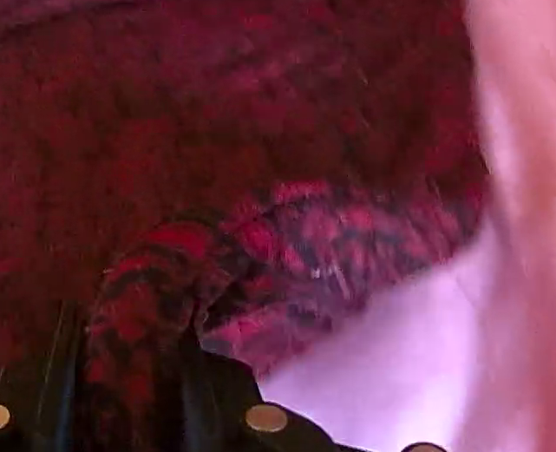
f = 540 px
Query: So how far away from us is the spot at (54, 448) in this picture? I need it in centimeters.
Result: approximately 7.0 centimetres
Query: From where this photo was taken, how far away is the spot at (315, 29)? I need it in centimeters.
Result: approximately 23.9 centimetres
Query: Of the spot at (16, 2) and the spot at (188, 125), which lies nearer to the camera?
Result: the spot at (188, 125)
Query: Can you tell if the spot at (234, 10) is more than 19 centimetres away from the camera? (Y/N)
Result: Y
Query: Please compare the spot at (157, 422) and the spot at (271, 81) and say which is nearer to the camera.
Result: the spot at (157, 422)
